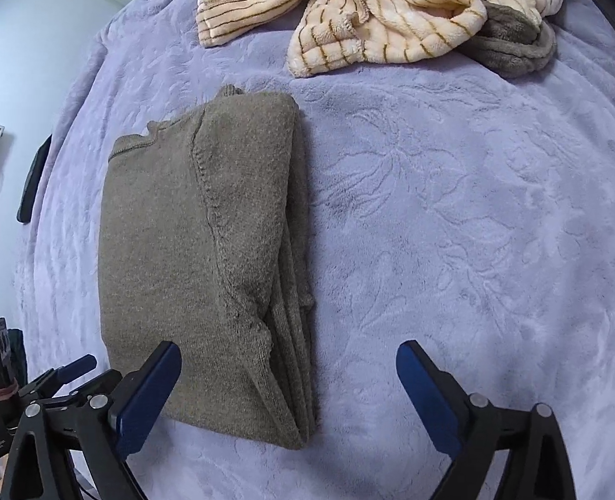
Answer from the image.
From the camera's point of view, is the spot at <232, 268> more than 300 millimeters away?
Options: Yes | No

No

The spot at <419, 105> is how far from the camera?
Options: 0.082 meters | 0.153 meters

0.153 meters

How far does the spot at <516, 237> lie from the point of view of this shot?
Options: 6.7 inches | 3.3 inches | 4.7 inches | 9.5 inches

4.7 inches

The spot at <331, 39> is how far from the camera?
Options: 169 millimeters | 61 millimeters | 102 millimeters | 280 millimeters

169 millimeters

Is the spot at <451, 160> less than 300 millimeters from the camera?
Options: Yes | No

Yes

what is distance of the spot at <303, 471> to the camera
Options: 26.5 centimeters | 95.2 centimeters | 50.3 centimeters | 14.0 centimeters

14.0 centimeters

